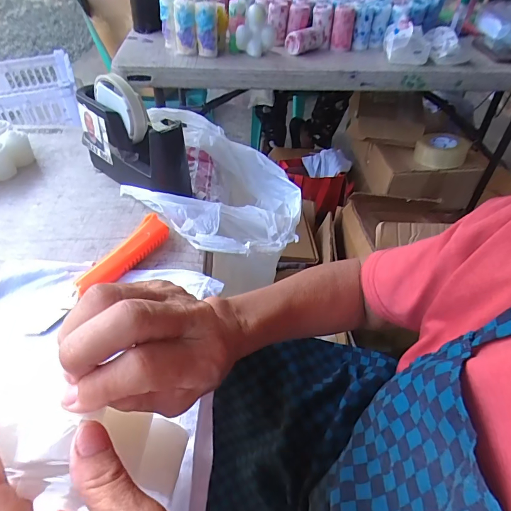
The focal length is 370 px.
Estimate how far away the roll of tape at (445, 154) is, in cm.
106.5
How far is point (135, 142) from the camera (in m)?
0.45
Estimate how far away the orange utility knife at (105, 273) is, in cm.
38.1
